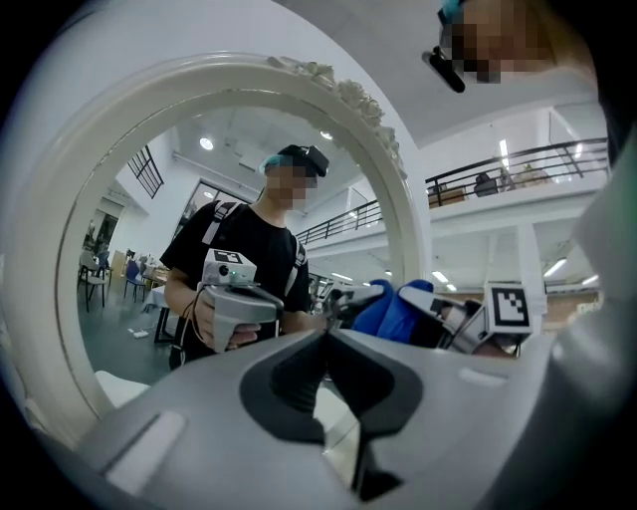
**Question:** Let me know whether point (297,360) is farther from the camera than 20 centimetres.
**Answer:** No.

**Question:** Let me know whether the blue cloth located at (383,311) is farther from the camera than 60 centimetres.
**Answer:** No.

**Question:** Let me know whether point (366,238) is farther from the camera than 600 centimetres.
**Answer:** No.

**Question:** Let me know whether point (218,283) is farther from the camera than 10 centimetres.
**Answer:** Yes.

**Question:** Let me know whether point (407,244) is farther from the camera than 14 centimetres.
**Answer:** Yes.

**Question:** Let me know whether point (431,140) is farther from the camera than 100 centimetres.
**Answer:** Yes.

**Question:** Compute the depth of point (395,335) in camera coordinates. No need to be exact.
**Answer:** It's 19 centimetres away.

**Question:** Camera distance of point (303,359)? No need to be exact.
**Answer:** About 8 centimetres.

